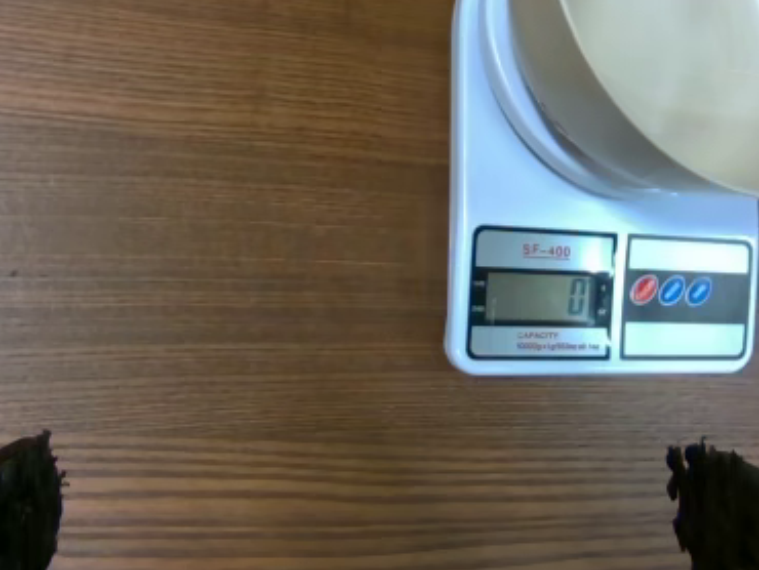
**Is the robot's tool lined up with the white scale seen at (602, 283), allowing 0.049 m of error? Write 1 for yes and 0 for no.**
0

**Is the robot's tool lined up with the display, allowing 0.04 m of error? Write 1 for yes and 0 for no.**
0

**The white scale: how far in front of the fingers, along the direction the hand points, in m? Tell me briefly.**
0.181 m more.

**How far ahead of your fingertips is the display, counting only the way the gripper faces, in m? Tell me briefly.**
About 0.170 m along the axis.

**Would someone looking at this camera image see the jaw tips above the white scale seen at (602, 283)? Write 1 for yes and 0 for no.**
0.

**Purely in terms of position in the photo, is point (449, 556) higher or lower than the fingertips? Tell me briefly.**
Point (449, 556) is lower in the photo.

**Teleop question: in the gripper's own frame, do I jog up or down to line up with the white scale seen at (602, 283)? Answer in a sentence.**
The gripper should go down.

